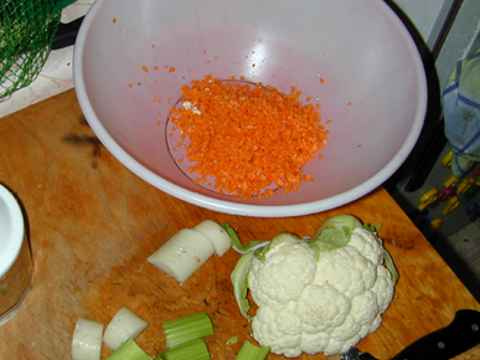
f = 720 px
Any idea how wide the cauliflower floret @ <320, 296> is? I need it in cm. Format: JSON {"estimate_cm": 13.7}
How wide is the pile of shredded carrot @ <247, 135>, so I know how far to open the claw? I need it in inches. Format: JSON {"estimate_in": 6.3}
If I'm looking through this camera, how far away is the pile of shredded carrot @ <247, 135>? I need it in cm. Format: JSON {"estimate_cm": 76.4}
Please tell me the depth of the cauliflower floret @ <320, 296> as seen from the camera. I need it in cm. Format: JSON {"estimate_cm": 67.1}
